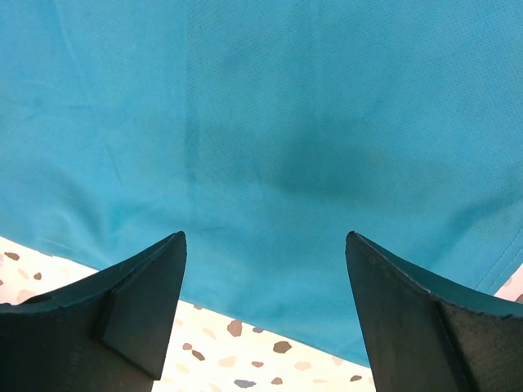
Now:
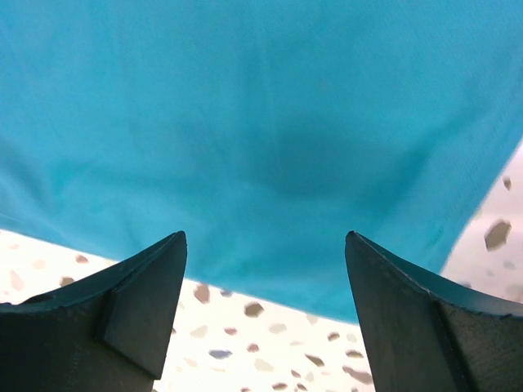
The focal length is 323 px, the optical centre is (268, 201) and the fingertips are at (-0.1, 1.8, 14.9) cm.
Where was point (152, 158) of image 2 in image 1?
[203, 208]
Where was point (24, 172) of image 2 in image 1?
[85, 209]
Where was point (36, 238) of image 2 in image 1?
[86, 265]
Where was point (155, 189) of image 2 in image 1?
[204, 236]
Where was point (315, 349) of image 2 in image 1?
[336, 388]
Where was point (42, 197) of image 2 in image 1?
[99, 232]
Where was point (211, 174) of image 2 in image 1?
[258, 226]
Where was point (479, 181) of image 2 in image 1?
[512, 255]
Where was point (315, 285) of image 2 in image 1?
[344, 333]
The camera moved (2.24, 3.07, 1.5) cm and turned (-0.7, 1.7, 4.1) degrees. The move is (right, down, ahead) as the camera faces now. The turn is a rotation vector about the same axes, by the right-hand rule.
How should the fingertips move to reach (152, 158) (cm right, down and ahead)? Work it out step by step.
In image 1: (203, 208)
Lens distortion: small
Without the rotation = (203, 208) rotated by (0.7, -1.7, -4.1) degrees = (194, 209)
Shift in y = 209 - 158 = 51 px
Pixels from centre = 209 - 201 = 8 px
Depth = (focal length · move down - pixels from centre · move ahead) / shift = (323 · 3.07 - 8 · 1.5) / 51 = (991.61 - 12) / 51 = 979.61 / 51 = 19.2 cm
Right of the camera = (x - centre x) · depth / focal length = (152 - 268) · 19.2 / 323 = -6.9 cm
Down from the camera = (y - centre y) · depth / focal length = (158 - 201) · 19.2 / 323 = -2.6 cm
From the fingertips = (right, down, depth) - fingertips = (-6.9, -2.6, 19.2) - (-0.1, 1.8, 14.9) = (-6.8, -4.4, 4.3) cm
Is that point where the fingertips would close? no
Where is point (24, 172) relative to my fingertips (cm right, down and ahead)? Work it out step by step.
In image 1: (85, 209)
Lens distortion: small
Without the rotation = (85, 209) rotated by (0.7, -1.7, -4.1) degrees = (73, 219)
Shift in x = 73 - 24 = 49 px
Pixels from centre = 73 - 268 = -195 px
Depth = (focal length · move right - pixels from centre · move ahead) / shift = (323 · 2.24 - (-195) · 1.5) / 49 = (723.52 - (-292.5)) / 49 = 1016.02 / 49 = 20.7 cm
Right of the camera ≈ -15.8 cm
Down from the camera ≈ -1.9 cm
From the fingertips = (right, down, depth) - fingertips = (-15.8, -1.9, 20.7) - (-0.1, 1.8, 14.9) = (-15.7, -3.7, 5.8) cm
Is that point where the fingertips would close? no
